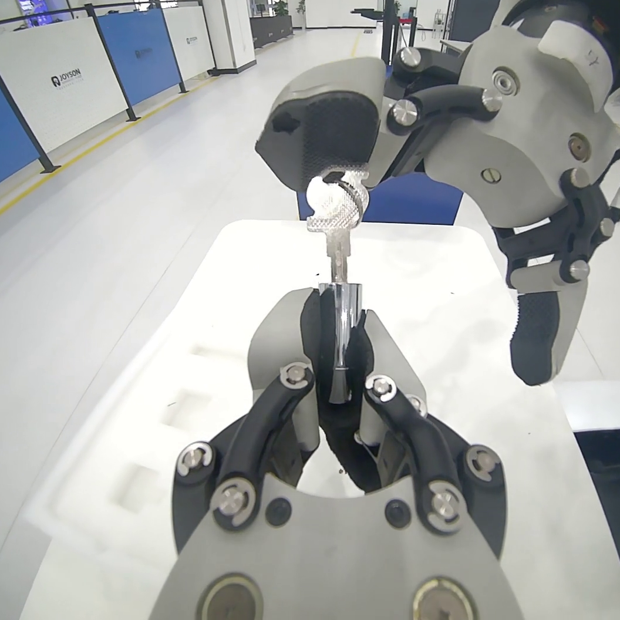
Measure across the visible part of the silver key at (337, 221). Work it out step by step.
True size ≈ 3.8 cm
Edges: (337, 182), (339, 282)
Apparent size = sqrt((339 - 337)^2 + (282 - 182)^2) = 100 px
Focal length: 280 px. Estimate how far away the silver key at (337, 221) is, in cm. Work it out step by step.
Distance from the camera = focal length * true size / apparent size = 280 * 3.8 / 100 = 10.6 cm
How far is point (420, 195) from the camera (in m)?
0.647
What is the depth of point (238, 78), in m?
4.611
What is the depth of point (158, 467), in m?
0.292
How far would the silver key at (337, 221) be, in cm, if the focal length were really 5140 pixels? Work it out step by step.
Distance from the camera = focal length * true size / apparent size = 5140 * 3.8 / 100 = 195.3 cm
